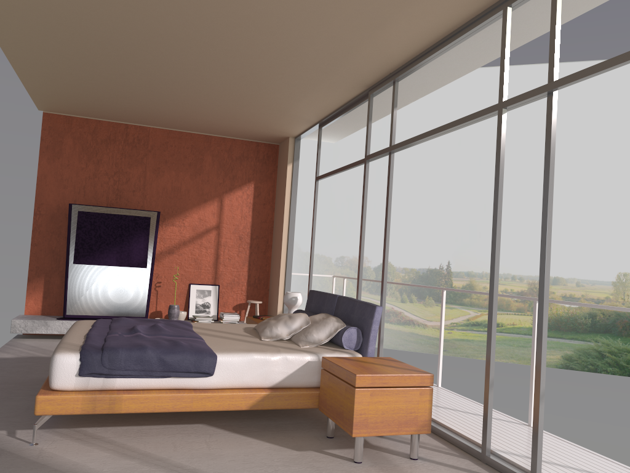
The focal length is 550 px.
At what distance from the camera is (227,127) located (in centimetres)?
804

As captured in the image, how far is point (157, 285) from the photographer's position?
8.22m

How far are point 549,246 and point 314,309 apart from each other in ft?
9.34

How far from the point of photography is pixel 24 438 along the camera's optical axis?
351cm

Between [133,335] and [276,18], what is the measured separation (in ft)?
8.89

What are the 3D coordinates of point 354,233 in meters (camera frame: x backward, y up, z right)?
(-25.53, 0.13, 1.83)

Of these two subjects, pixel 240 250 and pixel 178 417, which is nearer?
pixel 178 417

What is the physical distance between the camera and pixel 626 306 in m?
21.5

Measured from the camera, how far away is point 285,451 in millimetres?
3577

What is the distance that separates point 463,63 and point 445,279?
19732 millimetres

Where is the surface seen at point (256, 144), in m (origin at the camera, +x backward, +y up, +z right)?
(-8.78, 1.48, -0.95)

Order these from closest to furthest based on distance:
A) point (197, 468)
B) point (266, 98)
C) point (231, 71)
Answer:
point (197, 468)
point (231, 71)
point (266, 98)

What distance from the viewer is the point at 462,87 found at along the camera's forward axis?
24.3 meters

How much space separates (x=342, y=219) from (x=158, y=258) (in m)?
18.0

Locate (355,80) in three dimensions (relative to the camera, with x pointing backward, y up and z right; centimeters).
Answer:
(-564, 161, 42)

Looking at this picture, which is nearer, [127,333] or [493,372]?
[493,372]

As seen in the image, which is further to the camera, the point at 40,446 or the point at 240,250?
the point at 240,250

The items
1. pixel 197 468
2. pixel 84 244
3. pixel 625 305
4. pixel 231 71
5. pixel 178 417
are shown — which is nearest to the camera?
pixel 197 468

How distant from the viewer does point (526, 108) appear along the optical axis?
23.3 metres

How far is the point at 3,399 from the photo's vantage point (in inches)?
172

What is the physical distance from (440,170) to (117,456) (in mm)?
22516

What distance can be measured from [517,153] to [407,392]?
21.8m

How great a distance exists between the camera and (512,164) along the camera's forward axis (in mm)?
23319
